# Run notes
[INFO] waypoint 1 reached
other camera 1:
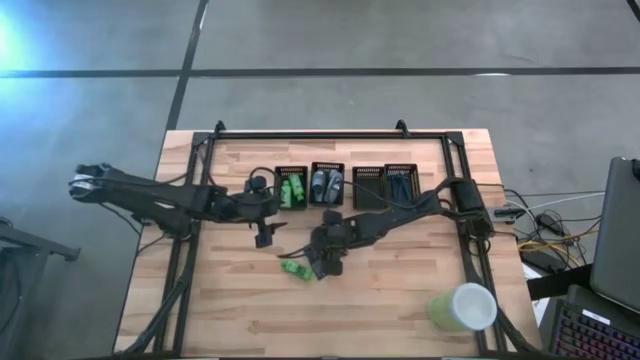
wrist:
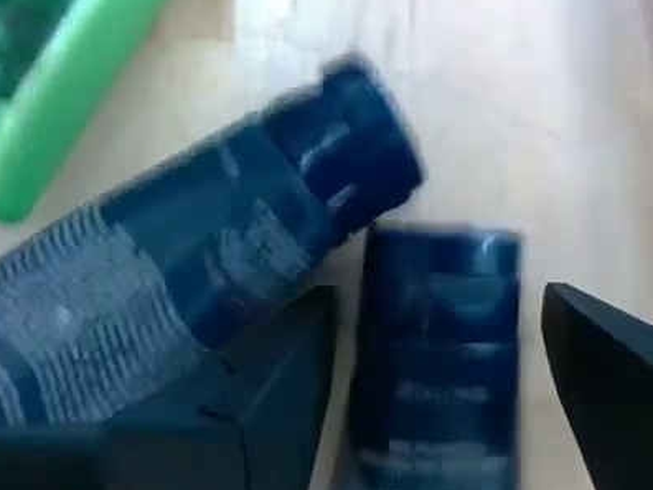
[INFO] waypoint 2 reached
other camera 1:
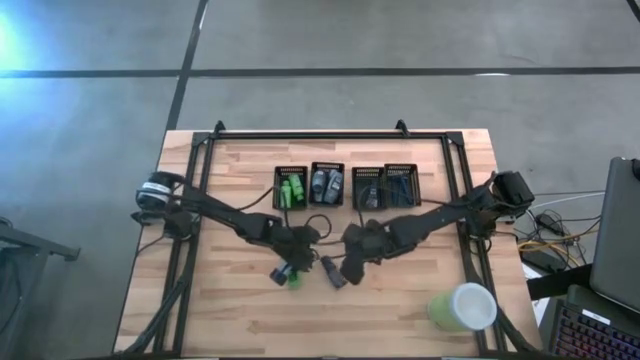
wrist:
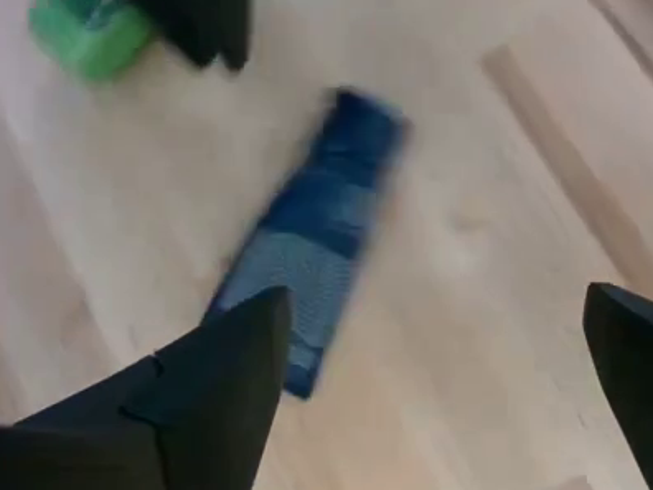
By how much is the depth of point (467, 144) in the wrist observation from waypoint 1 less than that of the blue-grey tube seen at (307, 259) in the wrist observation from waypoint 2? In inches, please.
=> 2.5 inches
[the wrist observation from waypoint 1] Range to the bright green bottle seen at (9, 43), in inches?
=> 3.7 inches
